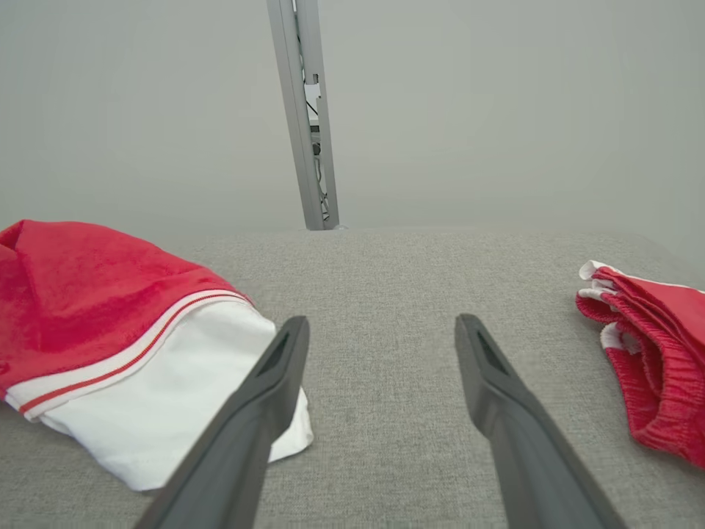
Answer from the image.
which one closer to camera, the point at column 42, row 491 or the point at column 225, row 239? The point at column 42, row 491
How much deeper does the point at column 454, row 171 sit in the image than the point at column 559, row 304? Around 0.405 meters
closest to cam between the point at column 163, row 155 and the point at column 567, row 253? The point at column 567, row 253
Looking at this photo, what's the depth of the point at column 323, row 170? Around 0.689 meters
